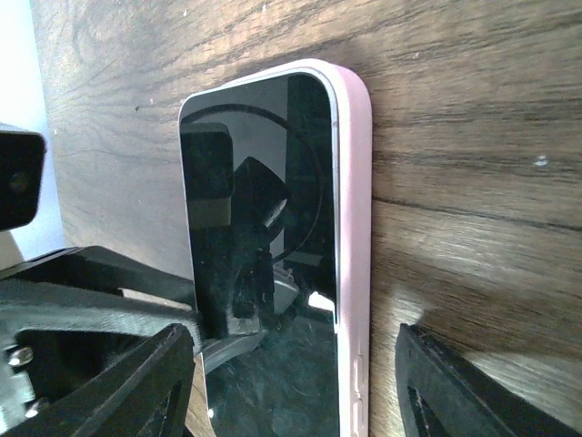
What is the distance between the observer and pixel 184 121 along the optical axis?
0.442 feet

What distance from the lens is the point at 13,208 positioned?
14.9 centimetres

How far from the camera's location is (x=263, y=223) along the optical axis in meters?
0.112

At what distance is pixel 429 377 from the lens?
0.076m

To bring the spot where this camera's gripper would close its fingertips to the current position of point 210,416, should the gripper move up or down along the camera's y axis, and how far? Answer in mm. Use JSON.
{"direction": "down", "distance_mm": 55}

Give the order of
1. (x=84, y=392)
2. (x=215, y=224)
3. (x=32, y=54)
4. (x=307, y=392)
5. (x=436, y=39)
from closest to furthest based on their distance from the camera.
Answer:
(x=84, y=392), (x=436, y=39), (x=307, y=392), (x=215, y=224), (x=32, y=54)

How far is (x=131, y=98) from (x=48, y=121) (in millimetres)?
341

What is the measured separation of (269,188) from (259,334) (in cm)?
5.2

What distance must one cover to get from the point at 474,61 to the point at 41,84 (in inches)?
24.86

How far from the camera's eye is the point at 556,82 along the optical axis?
0.065 metres

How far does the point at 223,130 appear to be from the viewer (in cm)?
11.9

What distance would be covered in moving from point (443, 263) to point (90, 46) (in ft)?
1.035

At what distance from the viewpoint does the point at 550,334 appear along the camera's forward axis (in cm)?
7.1

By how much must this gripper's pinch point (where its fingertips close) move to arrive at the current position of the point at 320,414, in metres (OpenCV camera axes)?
(0.008, 0.026, 0.013)

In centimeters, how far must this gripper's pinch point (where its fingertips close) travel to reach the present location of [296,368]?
2.1

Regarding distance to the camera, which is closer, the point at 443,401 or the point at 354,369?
the point at 443,401

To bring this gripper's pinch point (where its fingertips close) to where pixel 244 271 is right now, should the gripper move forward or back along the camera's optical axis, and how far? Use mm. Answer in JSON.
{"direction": "forward", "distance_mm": 28}

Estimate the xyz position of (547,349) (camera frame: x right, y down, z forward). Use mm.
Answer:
(53, 27, 72)

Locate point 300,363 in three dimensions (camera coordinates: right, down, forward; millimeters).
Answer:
(4, 45, 111)

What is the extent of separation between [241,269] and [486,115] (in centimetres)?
8.6

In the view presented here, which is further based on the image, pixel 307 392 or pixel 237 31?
pixel 237 31

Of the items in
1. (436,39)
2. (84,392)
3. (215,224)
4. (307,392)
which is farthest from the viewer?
(215,224)

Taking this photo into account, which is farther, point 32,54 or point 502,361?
point 32,54

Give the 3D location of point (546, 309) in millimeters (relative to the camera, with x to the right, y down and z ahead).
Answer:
(52, 18, 71)

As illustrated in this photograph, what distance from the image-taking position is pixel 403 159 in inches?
3.56

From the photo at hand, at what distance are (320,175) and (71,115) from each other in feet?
1.238

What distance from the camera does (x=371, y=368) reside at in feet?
0.358
